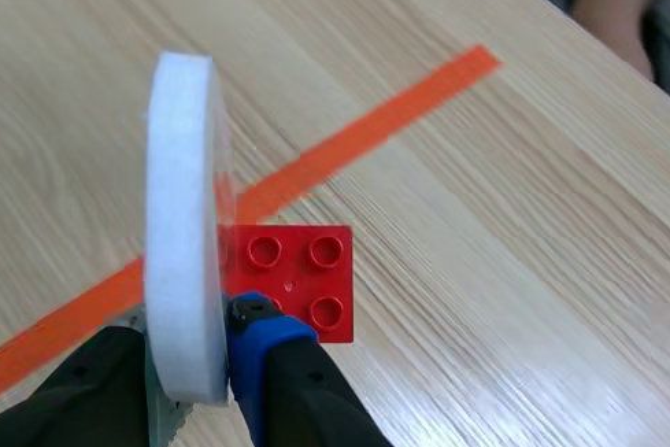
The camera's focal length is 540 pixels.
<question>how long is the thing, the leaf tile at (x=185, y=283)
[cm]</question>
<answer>~6.3cm</answer>
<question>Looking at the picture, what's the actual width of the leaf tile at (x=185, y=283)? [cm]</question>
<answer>~1.3cm</answer>
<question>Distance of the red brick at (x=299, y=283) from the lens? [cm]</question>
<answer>~15.1cm</answer>
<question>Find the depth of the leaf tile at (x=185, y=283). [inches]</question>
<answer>~3.5in</answer>
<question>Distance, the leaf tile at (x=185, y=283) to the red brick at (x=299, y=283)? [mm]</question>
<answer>~66mm</answer>
